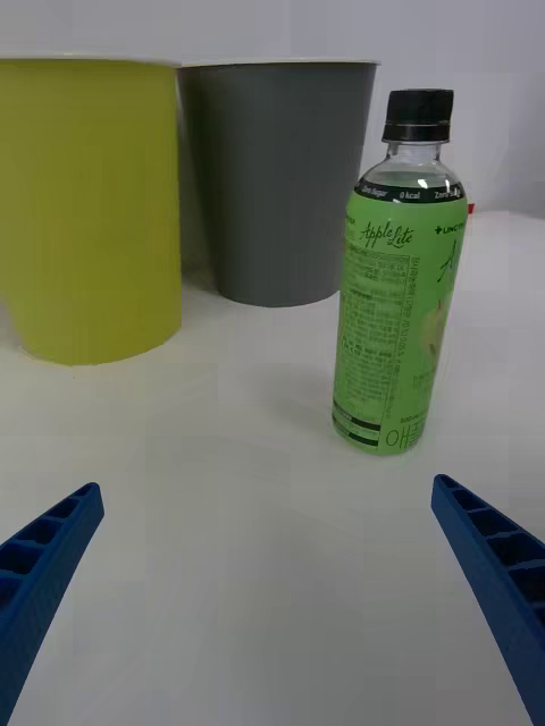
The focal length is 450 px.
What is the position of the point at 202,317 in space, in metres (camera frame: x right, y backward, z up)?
(-0.073, -0.481, 0.052)

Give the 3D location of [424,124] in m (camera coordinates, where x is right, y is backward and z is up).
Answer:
(0.071, -0.204, 0.111)

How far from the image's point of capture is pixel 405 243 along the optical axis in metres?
0.217

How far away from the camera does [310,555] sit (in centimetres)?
22.3

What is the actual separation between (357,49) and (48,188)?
1.569ft

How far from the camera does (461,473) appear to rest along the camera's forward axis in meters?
0.271

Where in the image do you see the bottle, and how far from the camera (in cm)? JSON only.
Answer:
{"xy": [397, 302], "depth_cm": 23.4}

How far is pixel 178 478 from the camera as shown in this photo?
0.888 feet

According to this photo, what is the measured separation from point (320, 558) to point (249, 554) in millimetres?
36

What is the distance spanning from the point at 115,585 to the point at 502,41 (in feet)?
2.883

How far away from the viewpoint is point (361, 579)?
0.211 m

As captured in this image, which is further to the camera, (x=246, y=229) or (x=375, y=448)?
(x=246, y=229)

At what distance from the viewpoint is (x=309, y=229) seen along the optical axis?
0.448 m

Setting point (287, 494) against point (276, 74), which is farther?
point (276, 74)

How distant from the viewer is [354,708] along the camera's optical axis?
16.5cm

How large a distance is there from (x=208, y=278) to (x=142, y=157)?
0.825 ft

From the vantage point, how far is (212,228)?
0.485 meters

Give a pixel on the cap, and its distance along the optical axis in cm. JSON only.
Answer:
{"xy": [419, 116], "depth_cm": 20.3}

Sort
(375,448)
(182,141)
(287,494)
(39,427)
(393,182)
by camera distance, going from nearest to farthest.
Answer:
1. (393,182)
2. (287,494)
3. (375,448)
4. (39,427)
5. (182,141)
